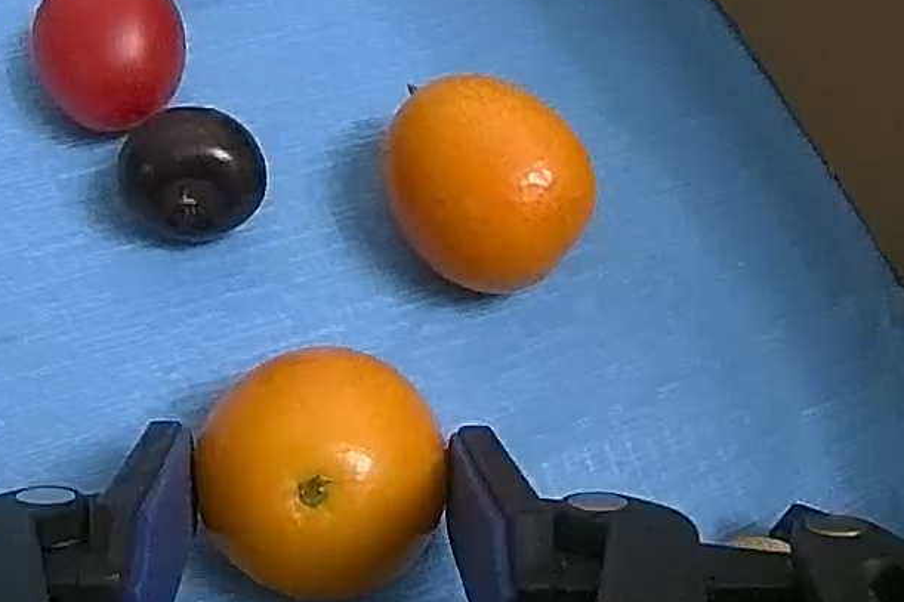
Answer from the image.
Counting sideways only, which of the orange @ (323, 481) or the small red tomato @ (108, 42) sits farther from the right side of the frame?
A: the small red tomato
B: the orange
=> A
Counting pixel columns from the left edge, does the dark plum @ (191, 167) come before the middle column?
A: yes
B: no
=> A
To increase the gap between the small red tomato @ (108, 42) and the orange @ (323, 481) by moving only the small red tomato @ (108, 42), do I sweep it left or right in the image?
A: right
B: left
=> B
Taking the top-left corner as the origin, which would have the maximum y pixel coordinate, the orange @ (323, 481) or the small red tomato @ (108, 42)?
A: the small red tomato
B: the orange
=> B
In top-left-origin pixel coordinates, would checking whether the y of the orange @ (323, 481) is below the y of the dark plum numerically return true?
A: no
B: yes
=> A
